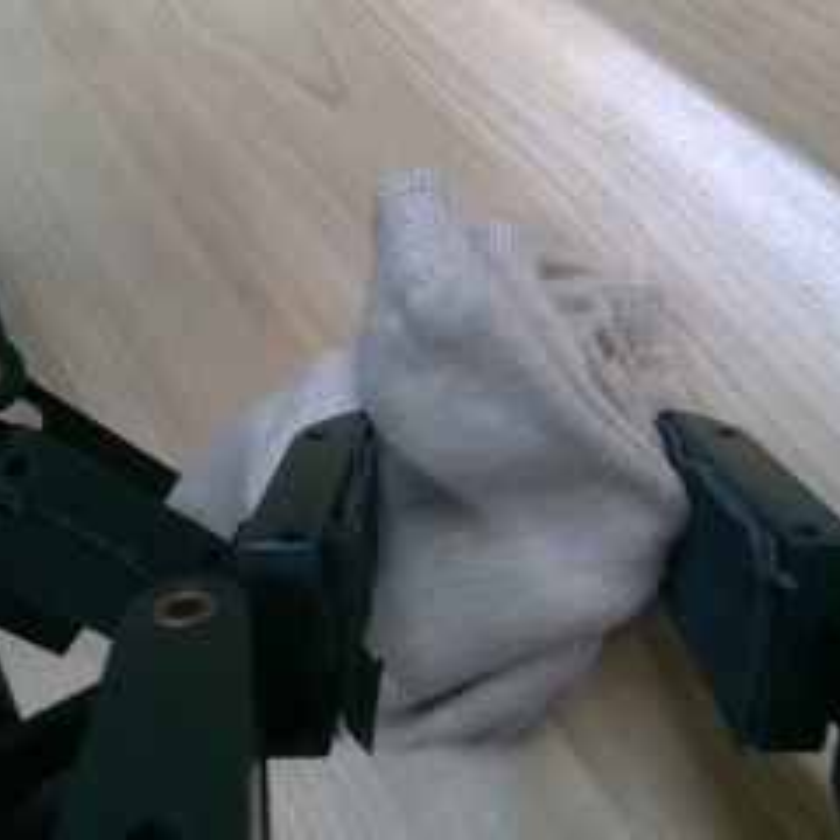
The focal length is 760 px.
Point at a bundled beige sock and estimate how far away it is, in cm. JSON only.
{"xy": [502, 362], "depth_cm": 8.0}
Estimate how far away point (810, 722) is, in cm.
7.0
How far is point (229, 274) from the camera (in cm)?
15.4
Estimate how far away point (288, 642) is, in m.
0.066
